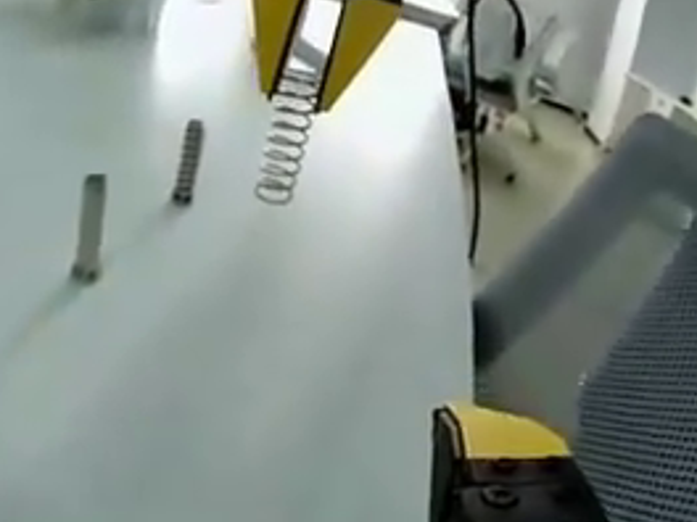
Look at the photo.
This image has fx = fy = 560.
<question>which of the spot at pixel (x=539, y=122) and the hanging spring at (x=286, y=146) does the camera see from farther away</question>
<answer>the spot at pixel (x=539, y=122)</answer>
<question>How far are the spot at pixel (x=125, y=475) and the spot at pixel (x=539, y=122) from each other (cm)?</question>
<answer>502.4 centimeters</answer>
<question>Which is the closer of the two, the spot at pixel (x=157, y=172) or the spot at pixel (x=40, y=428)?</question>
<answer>the spot at pixel (x=40, y=428)</answer>
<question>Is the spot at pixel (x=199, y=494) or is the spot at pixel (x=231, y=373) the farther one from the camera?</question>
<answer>the spot at pixel (x=231, y=373)</answer>
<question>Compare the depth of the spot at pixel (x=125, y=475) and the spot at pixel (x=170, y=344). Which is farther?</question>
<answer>the spot at pixel (x=170, y=344)</answer>
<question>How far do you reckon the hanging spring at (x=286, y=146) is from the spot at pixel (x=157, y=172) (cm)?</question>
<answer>21.9 centimeters</answer>
